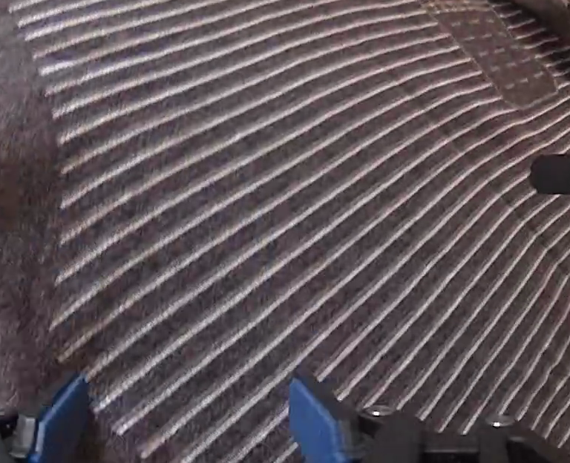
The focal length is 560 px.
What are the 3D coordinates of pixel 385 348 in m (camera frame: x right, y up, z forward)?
(0.039, -0.044, 0.206)

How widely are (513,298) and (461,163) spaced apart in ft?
0.248

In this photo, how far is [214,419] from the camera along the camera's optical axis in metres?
0.164

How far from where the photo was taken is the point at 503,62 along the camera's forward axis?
1.193 feet

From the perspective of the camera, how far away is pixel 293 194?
220 millimetres

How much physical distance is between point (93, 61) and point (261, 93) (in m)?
0.075

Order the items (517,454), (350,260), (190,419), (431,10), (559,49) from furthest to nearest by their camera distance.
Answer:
1. (559,49)
2. (431,10)
3. (350,260)
4. (190,419)
5. (517,454)

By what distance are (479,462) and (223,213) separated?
5.36 inches

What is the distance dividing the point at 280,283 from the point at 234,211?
31 mm

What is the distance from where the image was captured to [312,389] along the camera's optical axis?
130mm

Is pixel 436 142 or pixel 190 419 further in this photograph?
pixel 436 142

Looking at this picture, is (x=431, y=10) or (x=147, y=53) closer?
(x=147, y=53)

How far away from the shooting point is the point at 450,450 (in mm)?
95

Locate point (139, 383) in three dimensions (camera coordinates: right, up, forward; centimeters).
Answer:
(-4.3, -4.6, 15.8)

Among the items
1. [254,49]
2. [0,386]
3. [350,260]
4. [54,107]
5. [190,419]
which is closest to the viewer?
[0,386]

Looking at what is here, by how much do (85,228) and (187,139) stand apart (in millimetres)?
57

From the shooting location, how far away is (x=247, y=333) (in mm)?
183

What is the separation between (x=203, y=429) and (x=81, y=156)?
0.101m

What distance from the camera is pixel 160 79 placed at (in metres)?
0.217

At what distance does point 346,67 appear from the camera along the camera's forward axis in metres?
0.277

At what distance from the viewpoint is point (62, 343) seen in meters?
0.151

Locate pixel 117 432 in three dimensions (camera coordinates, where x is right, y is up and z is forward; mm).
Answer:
(-47, -59, 148)

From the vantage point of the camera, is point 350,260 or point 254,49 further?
point 254,49
